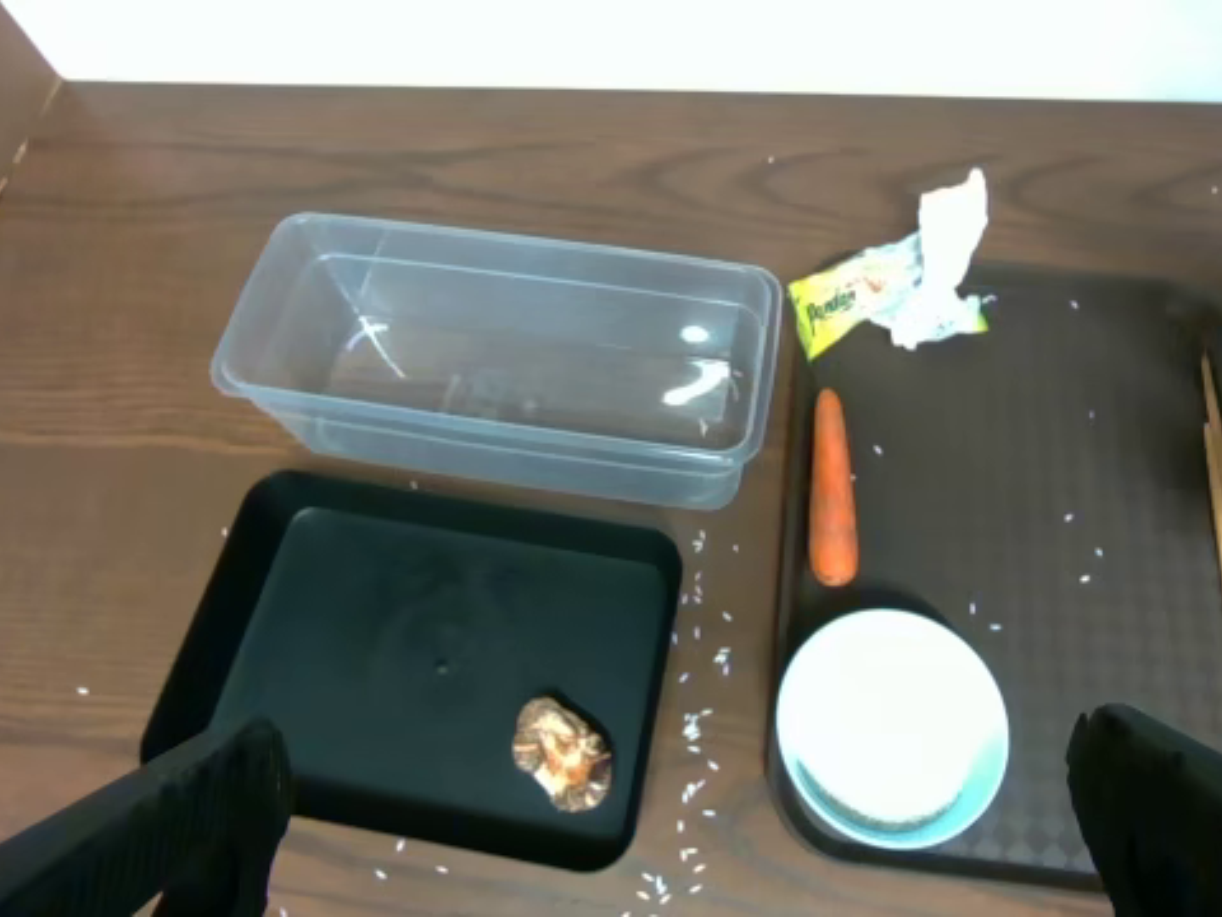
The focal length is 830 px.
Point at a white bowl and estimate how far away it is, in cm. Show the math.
Pixel: (889, 722)
Opposite edges: (892, 610), (892, 846)
Span in the image = 846 − 610 = 236 px
True span ≈ 12.0 cm
Distance from the camera = focal length × true span / span in the image = 830 × 12.0 / 236 = 42.2 cm
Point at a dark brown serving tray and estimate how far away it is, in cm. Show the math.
Pixel: (1037, 467)
Opposite edges: (785, 556), (1219, 591)
Span in the image = √((1219 − 785)² + (591 − 556)²) = 435 px
True span ≈ 26.7 cm
Distance from the camera = focal length × true span / span in the image = 830 × 26.7 / 435 = 50.9 cm
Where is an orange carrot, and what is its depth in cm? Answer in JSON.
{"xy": [833, 510], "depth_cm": 50.1}
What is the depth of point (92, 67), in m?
0.705
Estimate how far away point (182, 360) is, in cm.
58.9
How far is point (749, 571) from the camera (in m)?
0.514
